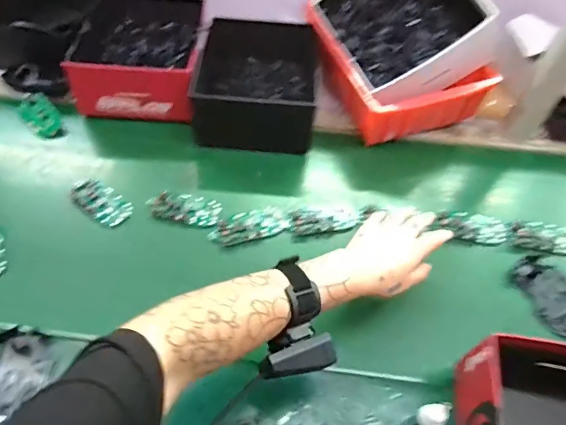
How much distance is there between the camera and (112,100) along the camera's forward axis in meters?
0.69

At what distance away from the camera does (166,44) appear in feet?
2.64

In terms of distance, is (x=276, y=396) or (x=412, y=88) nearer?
(x=276, y=396)

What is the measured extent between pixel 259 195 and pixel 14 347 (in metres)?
0.36

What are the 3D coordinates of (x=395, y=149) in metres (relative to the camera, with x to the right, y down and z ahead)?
(0.183, -0.103, 0.754)

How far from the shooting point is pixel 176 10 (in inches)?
31.75

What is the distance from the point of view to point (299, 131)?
678 mm

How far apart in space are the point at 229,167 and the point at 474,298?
1.269ft

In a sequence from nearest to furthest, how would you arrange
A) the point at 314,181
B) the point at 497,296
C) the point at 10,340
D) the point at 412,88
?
the point at 10,340
the point at 497,296
the point at 412,88
the point at 314,181

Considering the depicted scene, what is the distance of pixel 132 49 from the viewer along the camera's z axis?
789 millimetres

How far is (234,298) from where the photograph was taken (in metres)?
0.36

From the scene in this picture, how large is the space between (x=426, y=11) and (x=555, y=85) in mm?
212

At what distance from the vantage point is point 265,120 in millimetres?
668

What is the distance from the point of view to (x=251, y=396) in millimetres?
456

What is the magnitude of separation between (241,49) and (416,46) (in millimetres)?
313

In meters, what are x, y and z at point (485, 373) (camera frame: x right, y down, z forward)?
(0.189, 0.152, 0.420)

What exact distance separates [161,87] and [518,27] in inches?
25.89

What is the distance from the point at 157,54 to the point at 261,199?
36.8 cm

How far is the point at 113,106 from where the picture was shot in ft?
2.29

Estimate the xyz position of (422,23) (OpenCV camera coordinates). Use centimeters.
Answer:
(20.7, -28.2, 69.4)

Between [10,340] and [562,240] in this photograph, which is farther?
[562,240]

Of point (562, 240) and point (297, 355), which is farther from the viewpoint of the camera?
point (562, 240)

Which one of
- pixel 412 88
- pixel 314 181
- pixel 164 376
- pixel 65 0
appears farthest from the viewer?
pixel 65 0
